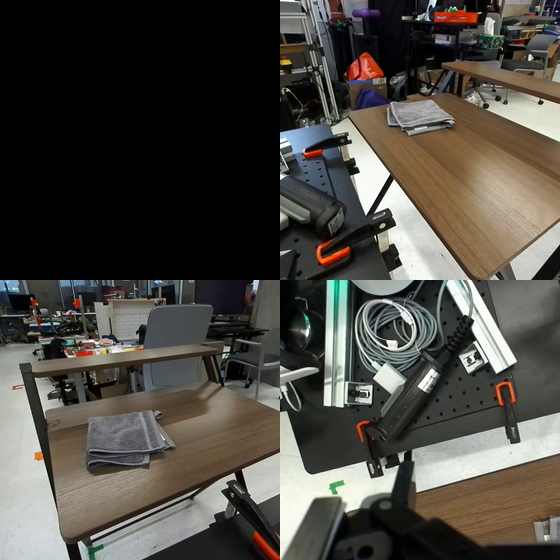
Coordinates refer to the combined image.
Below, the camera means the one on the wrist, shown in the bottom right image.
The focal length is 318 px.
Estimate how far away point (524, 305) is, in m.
0.558
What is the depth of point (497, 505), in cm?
61.9
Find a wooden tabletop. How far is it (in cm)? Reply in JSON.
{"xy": [475, 505], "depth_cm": 62.6}
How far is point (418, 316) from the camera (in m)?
0.551
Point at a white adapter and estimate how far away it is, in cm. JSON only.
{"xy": [390, 378], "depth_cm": 56.8}
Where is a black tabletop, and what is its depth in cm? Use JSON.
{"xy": [557, 362], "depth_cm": 56.4}
